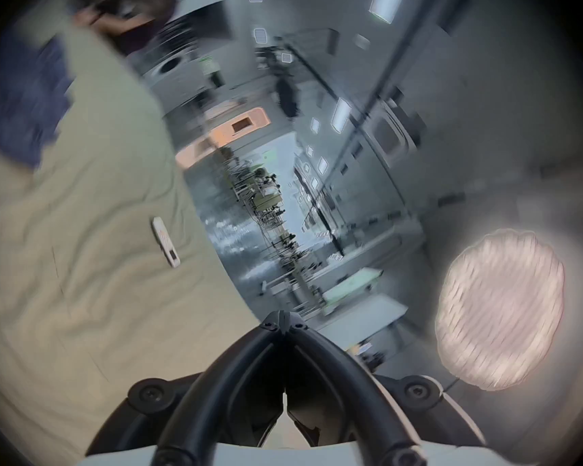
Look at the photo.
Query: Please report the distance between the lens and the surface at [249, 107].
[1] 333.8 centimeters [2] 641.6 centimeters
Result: 2
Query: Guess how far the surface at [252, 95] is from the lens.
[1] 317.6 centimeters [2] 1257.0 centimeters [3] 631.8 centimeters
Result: 3
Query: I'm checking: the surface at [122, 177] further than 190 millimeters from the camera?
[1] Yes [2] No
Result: 1
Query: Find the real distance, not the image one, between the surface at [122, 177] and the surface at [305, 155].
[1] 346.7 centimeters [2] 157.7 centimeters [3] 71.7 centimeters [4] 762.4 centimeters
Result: 4
